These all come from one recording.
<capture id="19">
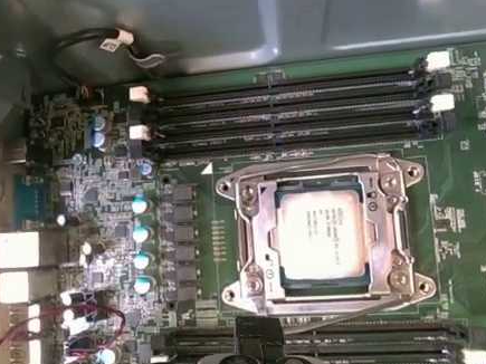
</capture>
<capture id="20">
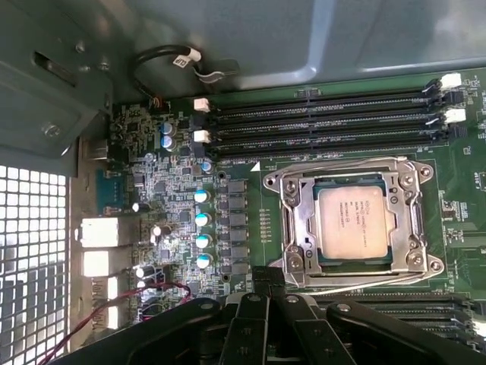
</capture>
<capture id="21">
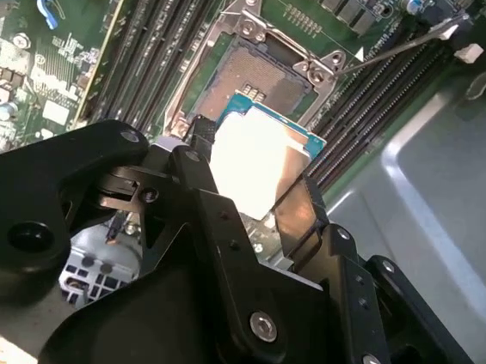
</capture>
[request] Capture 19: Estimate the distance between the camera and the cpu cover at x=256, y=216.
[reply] Around 8.7 inches.
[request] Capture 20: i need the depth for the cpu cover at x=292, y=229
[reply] Its depth is about 7.2 inches.
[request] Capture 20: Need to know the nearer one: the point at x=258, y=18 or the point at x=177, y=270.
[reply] Closer: the point at x=258, y=18
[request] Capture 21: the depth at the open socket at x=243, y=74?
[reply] Around 7.4 inches.
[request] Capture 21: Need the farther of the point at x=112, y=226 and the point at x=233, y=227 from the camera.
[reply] the point at x=112, y=226
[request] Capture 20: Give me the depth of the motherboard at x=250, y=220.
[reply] 7.6 inches.
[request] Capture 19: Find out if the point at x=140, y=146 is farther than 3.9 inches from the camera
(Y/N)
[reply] Y.
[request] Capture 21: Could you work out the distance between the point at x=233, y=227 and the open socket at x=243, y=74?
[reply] Estimated: 4.9 inches.
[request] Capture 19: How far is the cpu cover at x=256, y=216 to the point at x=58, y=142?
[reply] Close to 4.7 inches.
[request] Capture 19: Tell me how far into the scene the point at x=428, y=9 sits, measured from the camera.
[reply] About 7.7 inches from the camera.
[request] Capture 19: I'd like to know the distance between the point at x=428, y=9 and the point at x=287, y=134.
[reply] That's roughly 3.3 inches.
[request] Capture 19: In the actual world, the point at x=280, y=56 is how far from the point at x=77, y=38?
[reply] About 3.9 inches apart.
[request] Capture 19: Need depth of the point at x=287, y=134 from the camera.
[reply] Close to 9.0 inches.
